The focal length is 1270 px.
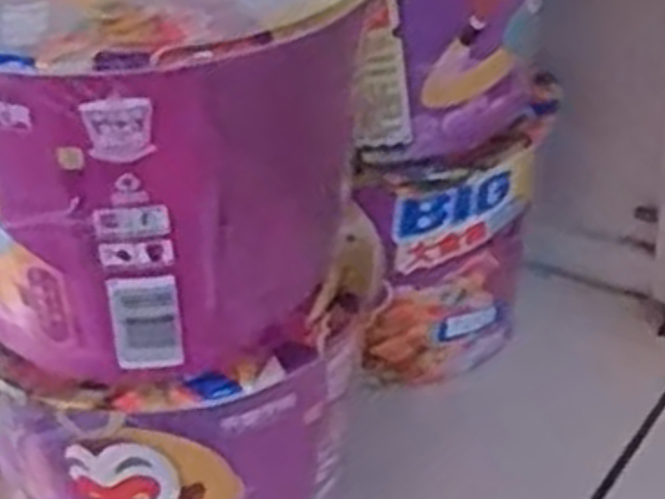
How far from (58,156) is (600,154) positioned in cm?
32.1

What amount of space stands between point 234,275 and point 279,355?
3.1 cm

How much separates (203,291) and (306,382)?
49mm

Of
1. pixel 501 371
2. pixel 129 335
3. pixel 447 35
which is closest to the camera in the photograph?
pixel 129 335

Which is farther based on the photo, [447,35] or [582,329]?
[582,329]

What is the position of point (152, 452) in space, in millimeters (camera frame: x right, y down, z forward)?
(-53, 60, 379)

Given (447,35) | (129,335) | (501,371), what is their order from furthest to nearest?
1. (501,371)
2. (447,35)
3. (129,335)

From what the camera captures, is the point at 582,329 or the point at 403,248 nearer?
the point at 403,248

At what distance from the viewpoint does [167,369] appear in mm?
369

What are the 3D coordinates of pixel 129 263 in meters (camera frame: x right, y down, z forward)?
(-0.055, 0.004, 0.342)

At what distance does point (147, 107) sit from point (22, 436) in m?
0.136

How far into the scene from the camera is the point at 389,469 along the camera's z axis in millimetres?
484

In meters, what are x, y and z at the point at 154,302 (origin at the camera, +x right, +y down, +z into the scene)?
(-0.049, 0.015, 0.350)

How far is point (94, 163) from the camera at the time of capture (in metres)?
0.322

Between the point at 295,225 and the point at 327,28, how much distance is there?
6.3cm

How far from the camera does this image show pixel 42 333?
366 millimetres

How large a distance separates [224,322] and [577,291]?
0.841ft

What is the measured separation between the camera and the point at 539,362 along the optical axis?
21.29 inches

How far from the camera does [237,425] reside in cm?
37.9

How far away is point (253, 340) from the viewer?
37.9 centimetres

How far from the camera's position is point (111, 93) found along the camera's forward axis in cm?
30.9

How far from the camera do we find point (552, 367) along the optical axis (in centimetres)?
53.7

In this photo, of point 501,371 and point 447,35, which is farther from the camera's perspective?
point 501,371
